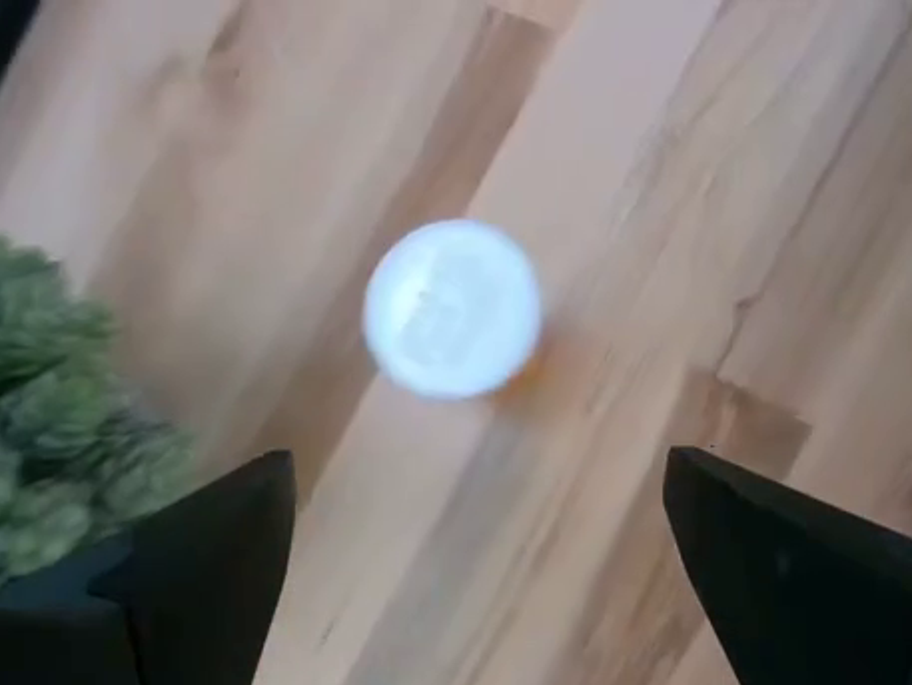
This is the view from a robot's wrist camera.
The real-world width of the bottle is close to 0.046m.
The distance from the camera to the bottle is 0.168m.
